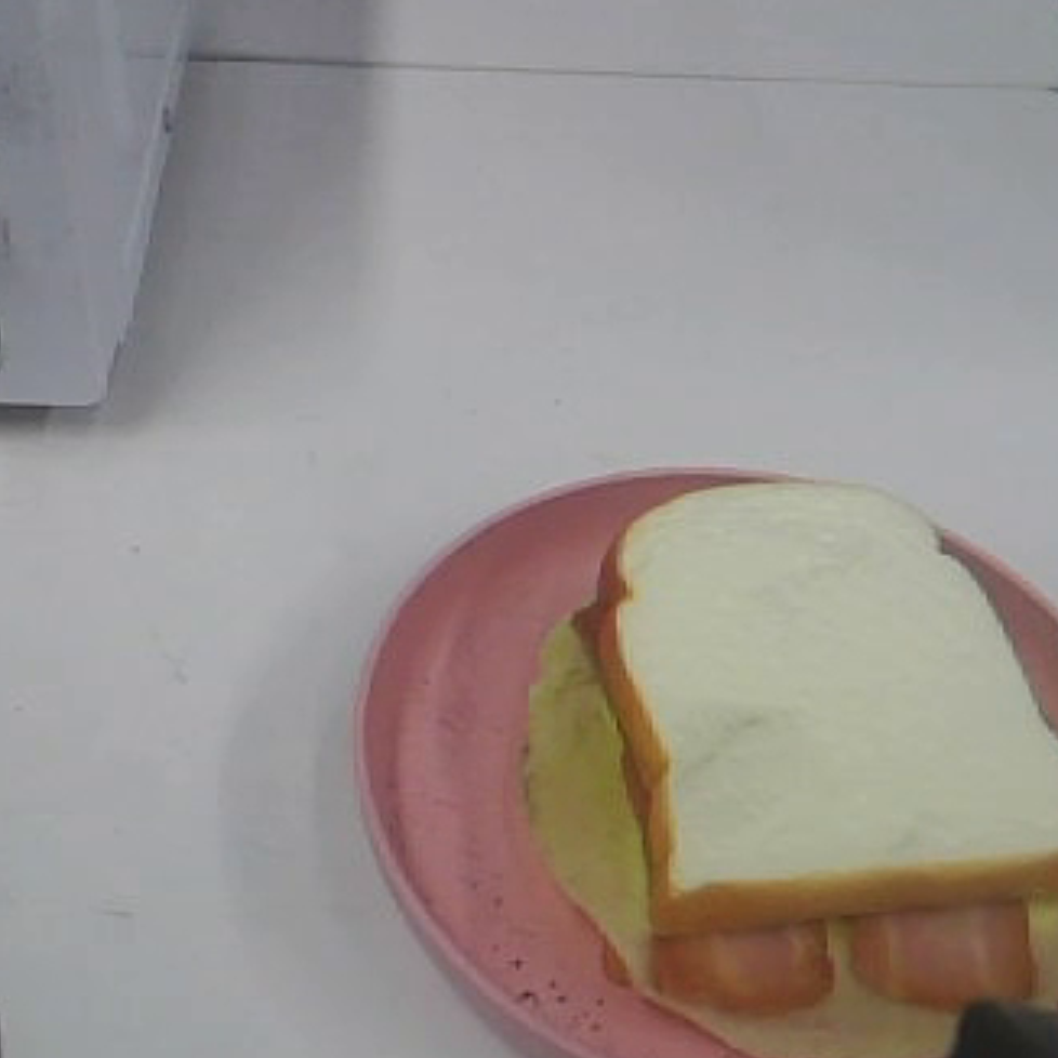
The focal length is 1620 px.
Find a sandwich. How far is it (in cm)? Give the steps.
Pixel: (812, 809)
Endpoints: (579, 907), (1020, 666)
Size in the image = √((1020 − 579)² + (907 − 666)²) = 503 px
True size ≈ 12.7 cm
Distance from the camera = focal length × true size / size in the image = 1620 × 12.7 / 503 = 40.9 cm
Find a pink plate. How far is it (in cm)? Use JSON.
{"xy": [452, 666], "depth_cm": 45.5}
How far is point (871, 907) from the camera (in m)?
0.380
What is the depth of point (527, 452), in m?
0.534
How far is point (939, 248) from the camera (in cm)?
62.0
